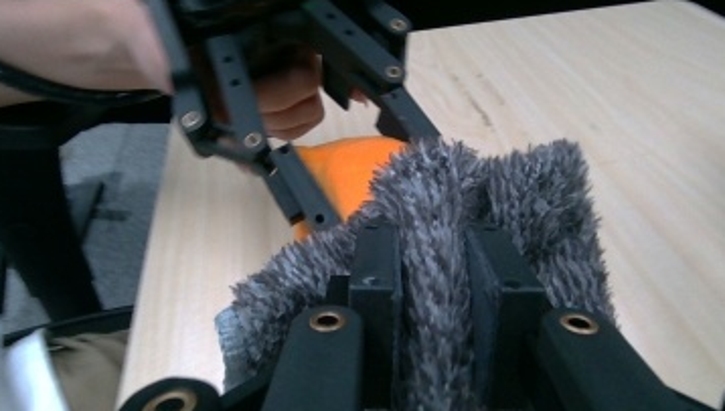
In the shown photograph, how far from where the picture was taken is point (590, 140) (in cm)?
34.0

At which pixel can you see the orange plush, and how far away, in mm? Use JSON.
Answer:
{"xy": [335, 169], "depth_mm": 145}

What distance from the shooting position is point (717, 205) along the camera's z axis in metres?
0.281

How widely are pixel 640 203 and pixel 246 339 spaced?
0.966 feet

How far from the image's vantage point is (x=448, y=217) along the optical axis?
8.5cm

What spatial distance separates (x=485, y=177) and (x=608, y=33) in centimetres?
49.5

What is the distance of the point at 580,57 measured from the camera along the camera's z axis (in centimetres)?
44.0

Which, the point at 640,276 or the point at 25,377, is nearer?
the point at 640,276

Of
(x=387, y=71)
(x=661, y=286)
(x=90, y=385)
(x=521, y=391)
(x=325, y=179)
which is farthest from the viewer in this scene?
(x=90, y=385)

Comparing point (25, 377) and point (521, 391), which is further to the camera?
point (25, 377)

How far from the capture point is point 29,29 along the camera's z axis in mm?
246

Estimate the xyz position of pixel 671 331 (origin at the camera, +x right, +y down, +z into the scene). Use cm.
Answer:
(16.1, 6.6, 21.9)

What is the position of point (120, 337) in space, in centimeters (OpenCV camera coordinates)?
(-18.9, 10.3, 34.8)

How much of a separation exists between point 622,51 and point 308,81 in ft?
1.271

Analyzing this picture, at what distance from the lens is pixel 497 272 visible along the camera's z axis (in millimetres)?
71

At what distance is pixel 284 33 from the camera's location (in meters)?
0.183

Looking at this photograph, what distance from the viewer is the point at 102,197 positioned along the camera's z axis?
135.2 cm

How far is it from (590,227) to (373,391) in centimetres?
5.7
